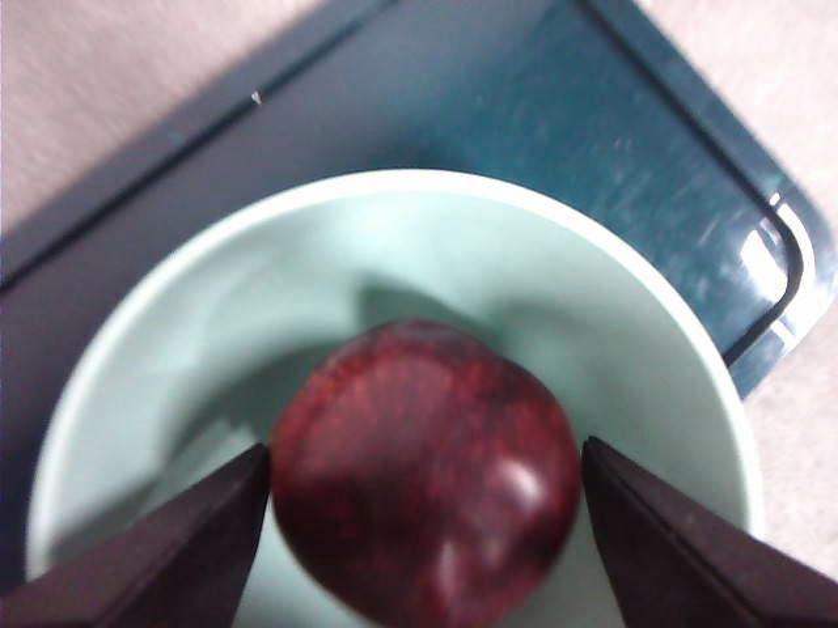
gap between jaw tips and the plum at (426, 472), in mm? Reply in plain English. Straight-line range from the fingertips to the plum at (426, 472): 29 mm.
